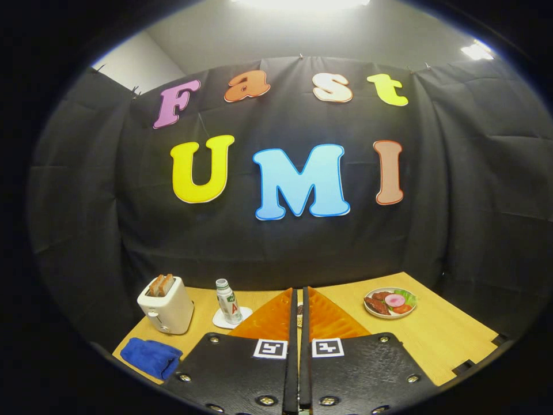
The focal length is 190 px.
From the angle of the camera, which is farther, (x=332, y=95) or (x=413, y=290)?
(x=332, y=95)

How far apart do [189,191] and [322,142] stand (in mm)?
604

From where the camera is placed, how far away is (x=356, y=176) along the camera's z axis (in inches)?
28.33

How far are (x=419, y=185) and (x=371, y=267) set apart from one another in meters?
0.512

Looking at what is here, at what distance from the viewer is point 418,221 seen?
0.724 metres

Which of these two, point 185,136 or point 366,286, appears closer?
point 366,286

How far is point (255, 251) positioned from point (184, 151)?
59.4cm

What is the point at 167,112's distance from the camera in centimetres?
77.2

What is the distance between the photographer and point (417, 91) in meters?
0.694

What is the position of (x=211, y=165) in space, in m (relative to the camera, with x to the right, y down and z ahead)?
(-0.278, -0.202, 0.752)

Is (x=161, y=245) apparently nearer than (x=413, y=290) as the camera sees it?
No

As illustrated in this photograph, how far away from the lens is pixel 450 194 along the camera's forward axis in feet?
2.149

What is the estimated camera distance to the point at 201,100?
29.72 inches

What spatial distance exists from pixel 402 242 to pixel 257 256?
678 millimetres

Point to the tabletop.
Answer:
[448,340]

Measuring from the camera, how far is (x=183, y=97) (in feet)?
2.514

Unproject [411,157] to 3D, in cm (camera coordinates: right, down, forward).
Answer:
(63.9, -29.4, 71.7)

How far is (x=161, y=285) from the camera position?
485 mm
